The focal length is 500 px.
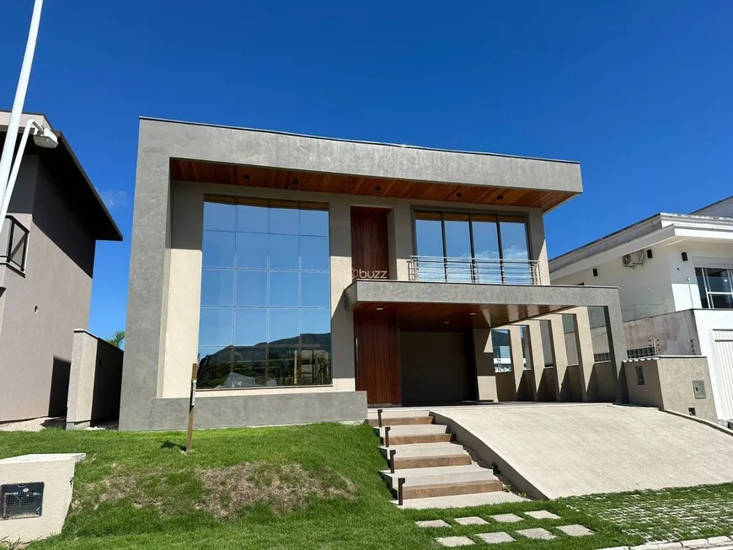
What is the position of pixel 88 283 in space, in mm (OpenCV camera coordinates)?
(-10312, 313, 18391)

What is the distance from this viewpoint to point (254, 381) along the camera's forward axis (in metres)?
14.0

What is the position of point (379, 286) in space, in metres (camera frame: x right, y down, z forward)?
(0.37, 0.33, 13.95)

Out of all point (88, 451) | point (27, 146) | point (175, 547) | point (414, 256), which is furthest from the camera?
point (414, 256)

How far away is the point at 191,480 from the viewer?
300 inches

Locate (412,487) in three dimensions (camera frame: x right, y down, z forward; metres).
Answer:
(0.81, 3.74, 8.72)

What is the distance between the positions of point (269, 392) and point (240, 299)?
9.29ft

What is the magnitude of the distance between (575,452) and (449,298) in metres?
5.49

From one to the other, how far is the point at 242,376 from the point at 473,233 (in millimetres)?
8913

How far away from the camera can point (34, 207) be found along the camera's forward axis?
12.9 meters

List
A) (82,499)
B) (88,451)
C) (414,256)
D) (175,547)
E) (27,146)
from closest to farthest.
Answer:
(175,547)
(82,499)
(88,451)
(27,146)
(414,256)

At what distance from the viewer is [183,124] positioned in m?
13.4

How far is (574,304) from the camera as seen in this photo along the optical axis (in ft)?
50.9

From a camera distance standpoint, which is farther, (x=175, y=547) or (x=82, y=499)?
(x=82, y=499)

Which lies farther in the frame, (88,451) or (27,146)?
(27,146)

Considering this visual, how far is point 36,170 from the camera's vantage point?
42.4ft

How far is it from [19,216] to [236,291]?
573 cm

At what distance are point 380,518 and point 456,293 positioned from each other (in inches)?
325

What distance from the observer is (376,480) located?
9.05 meters

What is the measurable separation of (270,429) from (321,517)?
15.0ft

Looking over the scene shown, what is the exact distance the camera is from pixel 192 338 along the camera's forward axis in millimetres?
13797

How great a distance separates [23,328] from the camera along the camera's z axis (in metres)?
12.5

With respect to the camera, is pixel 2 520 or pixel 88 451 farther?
pixel 88 451
